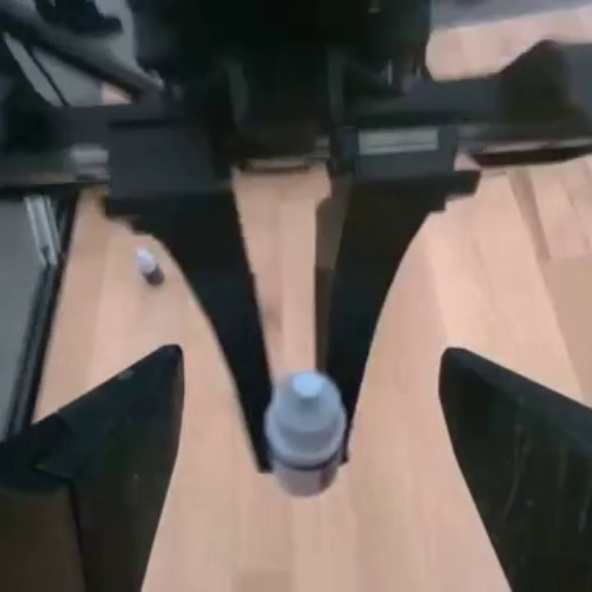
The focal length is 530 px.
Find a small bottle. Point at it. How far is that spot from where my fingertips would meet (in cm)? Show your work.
Where the fingertips would meet: at (313, 386), depth ≈ 10.9 cm
Small bottle: at (305, 421), depth ≈ 10.9 cm
Ahead = object depth - fingertip depth = 10.9 - 10.9 = 0.0 cm
Right of the fingertips ≈ -0.2 cm
Down from the fingertips ≈ 0.7 cm
Distance = √(ahead² + right² + down²) = √(0.0² + (-0.2)² + 0.7²) = 0.7 cm
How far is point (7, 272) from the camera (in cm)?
172.2
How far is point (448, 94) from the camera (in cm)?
12.2
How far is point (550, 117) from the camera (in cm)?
12.8
